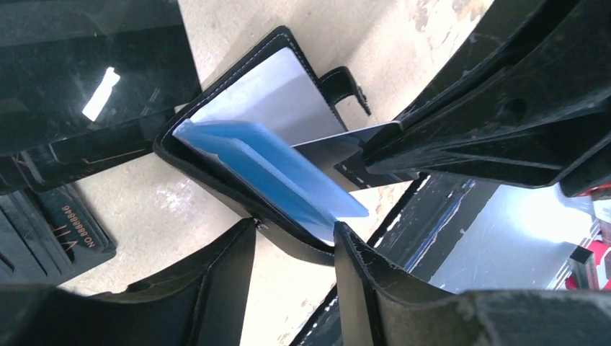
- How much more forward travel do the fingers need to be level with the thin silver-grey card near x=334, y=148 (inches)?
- 1.3 in
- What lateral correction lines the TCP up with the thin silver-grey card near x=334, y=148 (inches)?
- right: 0.8 in
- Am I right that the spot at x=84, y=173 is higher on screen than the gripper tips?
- yes
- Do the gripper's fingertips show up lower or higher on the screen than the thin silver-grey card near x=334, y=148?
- lower
